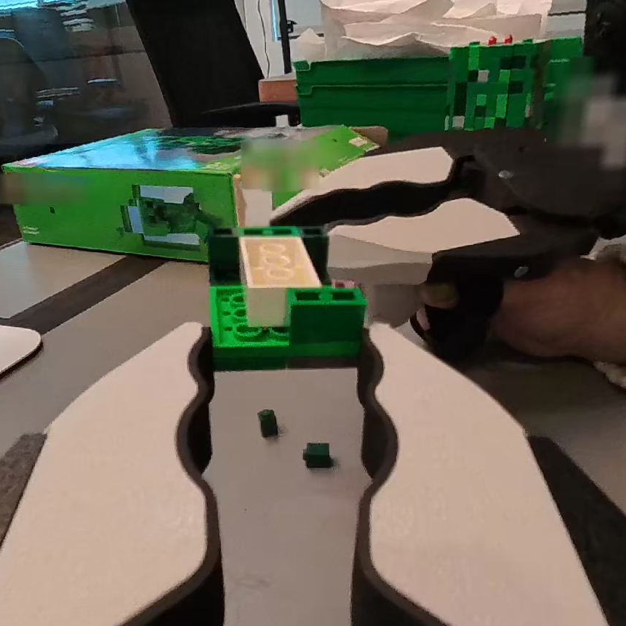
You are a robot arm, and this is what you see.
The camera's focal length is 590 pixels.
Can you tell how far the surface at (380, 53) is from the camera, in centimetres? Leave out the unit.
68.4

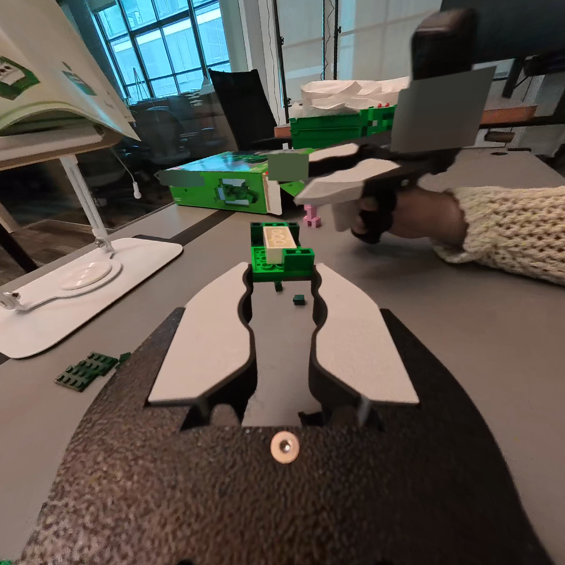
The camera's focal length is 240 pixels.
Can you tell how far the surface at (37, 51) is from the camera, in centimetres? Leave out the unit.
23.4

